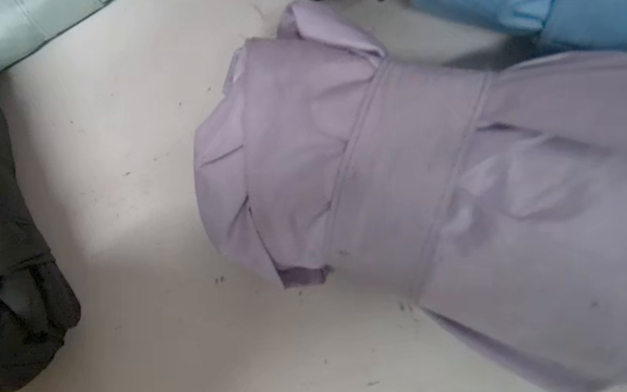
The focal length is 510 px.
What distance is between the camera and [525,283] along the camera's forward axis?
146mm

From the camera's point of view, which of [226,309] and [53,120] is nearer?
[226,309]

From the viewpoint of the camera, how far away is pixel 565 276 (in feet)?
0.465

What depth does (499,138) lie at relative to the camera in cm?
14.8

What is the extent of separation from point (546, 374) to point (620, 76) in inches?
2.87

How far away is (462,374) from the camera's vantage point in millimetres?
181

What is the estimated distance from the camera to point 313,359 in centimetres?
18.6

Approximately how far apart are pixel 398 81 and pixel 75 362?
0.157m

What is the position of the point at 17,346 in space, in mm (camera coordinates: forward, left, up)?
(157, 105, -50)

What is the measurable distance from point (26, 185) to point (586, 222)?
0.697ft

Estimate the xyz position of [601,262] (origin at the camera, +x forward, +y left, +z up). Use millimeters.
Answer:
(139, -64, -16)

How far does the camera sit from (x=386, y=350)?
185 millimetres

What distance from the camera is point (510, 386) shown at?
7.07 inches

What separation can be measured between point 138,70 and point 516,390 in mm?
190

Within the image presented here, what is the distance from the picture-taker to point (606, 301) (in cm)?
14.1

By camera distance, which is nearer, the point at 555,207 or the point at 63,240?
the point at 555,207

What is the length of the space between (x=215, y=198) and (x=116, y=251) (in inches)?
2.68

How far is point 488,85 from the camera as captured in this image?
15.7cm

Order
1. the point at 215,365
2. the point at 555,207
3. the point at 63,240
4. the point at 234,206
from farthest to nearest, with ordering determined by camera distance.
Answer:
the point at 63,240 → the point at 215,365 → the point at 234,206 → the point at 555,207

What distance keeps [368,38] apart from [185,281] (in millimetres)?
104

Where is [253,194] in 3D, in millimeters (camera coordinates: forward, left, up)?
(160, 20, 0)

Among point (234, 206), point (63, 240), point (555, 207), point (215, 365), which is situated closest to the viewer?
point (555, 207)

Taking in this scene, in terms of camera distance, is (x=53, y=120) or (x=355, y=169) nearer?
(x=355, y=169)
